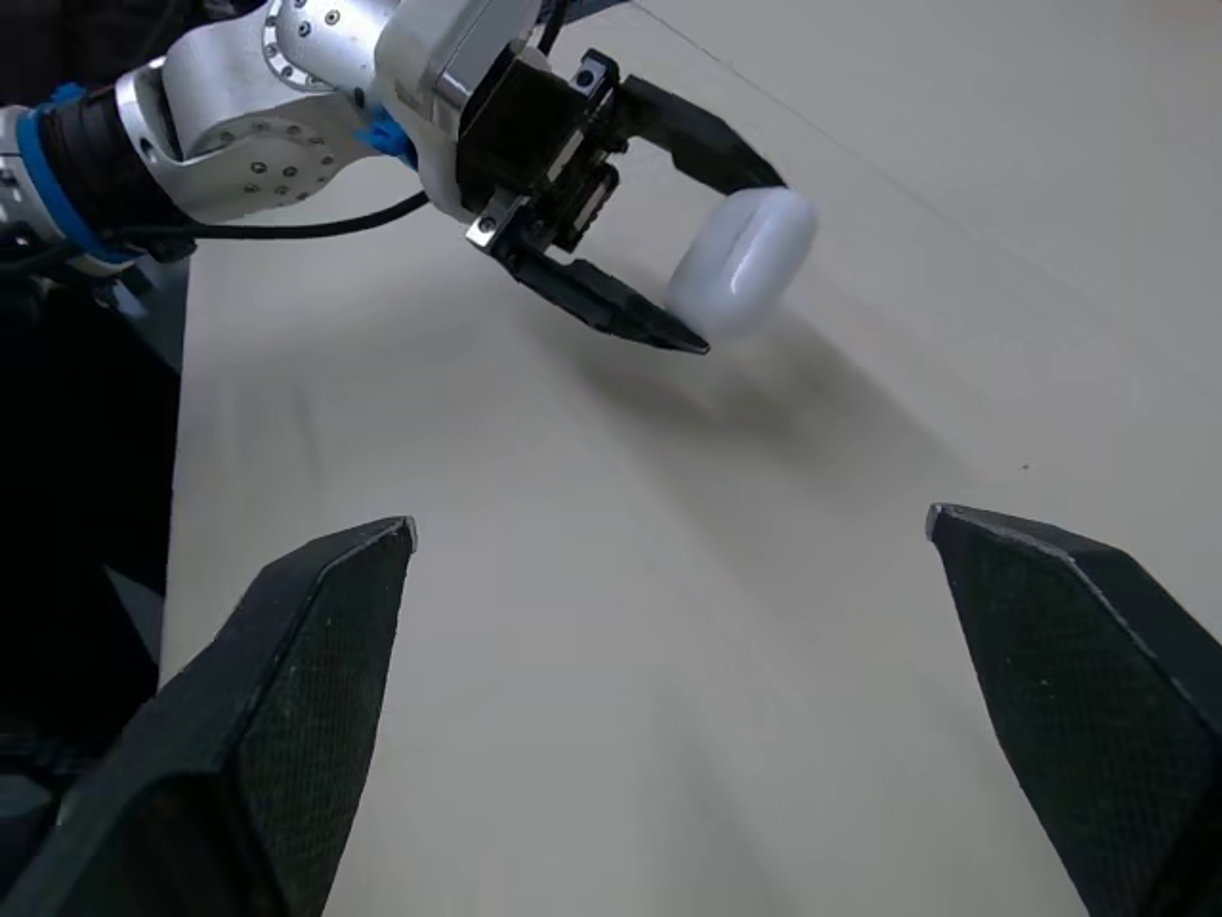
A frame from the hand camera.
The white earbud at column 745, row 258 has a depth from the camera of 8.8in.
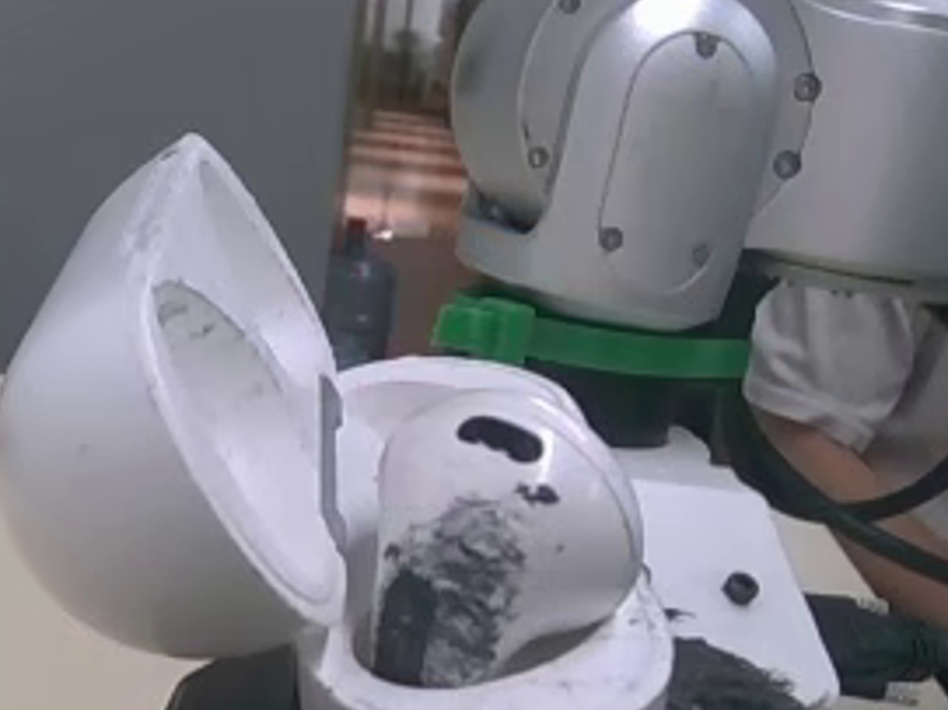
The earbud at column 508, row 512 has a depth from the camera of 2.9in.
